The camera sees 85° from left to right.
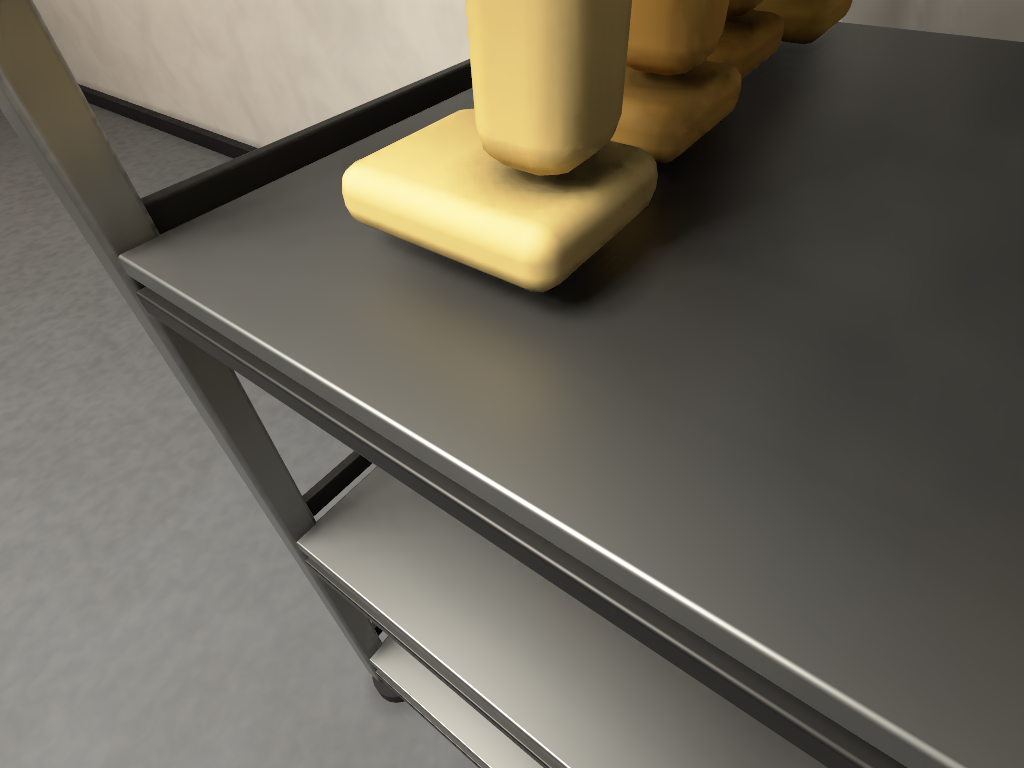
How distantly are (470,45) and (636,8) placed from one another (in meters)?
0.236

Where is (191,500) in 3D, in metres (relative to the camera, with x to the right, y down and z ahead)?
(-1.035, 0.376, 1.816)

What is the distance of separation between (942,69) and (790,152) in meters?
0.376

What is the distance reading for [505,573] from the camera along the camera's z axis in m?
0.832

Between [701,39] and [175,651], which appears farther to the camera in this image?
[175,651]

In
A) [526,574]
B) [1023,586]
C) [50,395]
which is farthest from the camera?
[50,395]

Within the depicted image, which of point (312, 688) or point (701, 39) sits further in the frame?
point (312, 688)

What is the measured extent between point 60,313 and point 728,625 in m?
3.187

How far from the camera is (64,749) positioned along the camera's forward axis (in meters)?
1.332

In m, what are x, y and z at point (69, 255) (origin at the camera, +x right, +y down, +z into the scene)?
(-2.298, -0.667, 2.921)

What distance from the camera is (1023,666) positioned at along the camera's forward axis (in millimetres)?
243

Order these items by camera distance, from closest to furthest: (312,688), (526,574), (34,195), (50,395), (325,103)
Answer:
(526,574) < (312,688) < (50,395) < (325,103) < (34,195)

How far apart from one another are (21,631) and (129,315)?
145.2 cm

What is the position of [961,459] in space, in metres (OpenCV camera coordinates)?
(0.256, 0.043, 0.320)

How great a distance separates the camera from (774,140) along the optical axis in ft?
2.067

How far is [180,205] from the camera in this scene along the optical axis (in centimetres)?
56.9

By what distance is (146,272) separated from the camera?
0.493 m

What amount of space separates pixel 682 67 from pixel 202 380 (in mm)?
597

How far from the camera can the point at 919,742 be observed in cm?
22.6

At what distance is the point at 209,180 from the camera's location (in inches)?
22.94

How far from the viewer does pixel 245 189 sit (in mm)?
618

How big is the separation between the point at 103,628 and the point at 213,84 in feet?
10.602

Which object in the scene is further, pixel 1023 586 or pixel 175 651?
pixel 175 651
